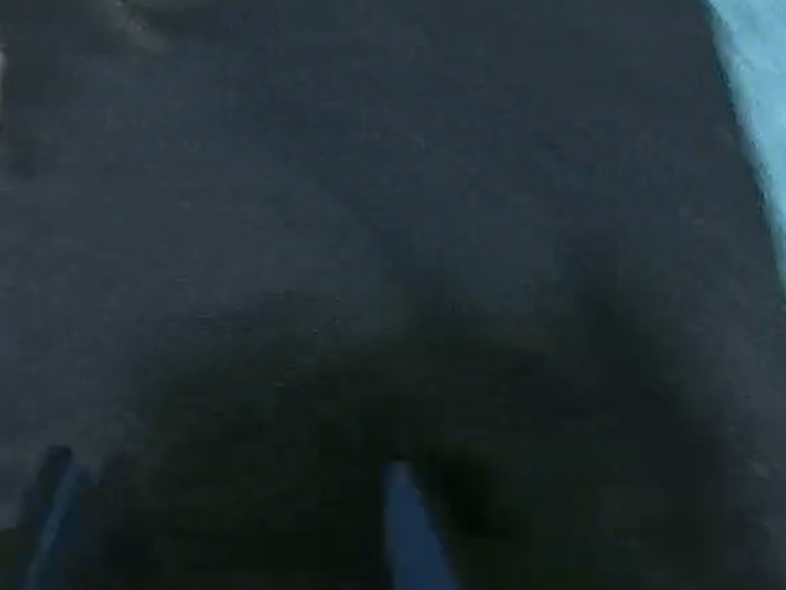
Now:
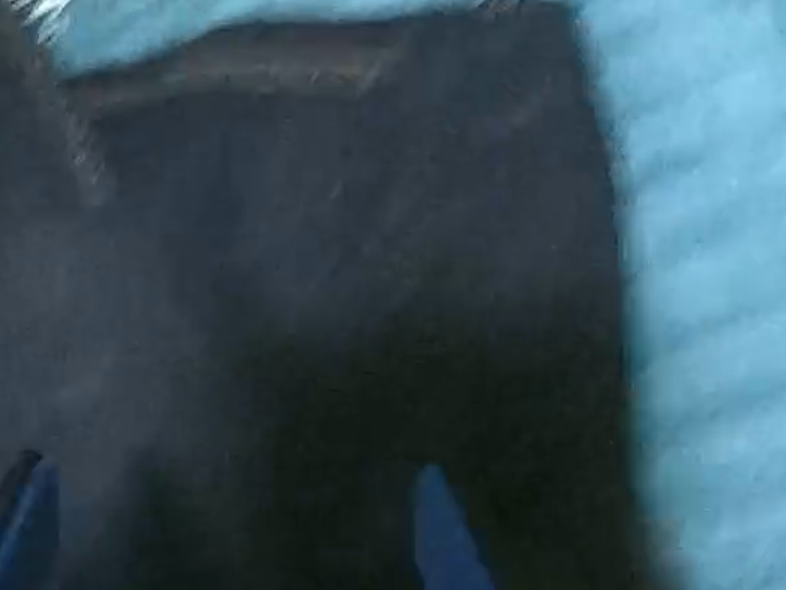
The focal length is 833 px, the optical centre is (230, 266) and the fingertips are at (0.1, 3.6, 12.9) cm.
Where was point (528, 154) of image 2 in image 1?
[626, 17]
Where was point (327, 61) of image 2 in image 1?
out of view
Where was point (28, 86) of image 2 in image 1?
out of view
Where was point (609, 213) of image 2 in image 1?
[714, 70]
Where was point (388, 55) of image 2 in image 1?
out of view
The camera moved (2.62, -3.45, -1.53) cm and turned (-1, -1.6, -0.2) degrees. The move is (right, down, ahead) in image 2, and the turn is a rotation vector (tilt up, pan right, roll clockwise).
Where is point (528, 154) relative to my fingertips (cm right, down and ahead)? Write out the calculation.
Same point in image 1: (626, 17)
Lens distortion: too large to triangulate
Estimated depth ≈ 18.1 cm
Right of the camera ≈ 6.8 cm
Down from the camera ≈ -2.5 cm
From the fingertips = (right, down, depth) - fingertips = (6.8, -2.5, 18.1) - (0.1, 3.6, 12.9) = (6.7, -6.1, 5.2) cm
Between the fingers? no
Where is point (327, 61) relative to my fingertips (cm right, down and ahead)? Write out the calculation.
Same point in image 1: out of view, so can't triangulate
Estimated depth ≈ 22.0 cm
Right of the camera ≈ 2.6 cm
Down from the camera ≈ -5.6 cm
From the fingertips = (right, down, depth) - fingertips = (2.6, -5.6, 22.0) - (0.1, 3.6, 12.9) = (2.5, -9.2, 9.1) cm
Between the fingers? no
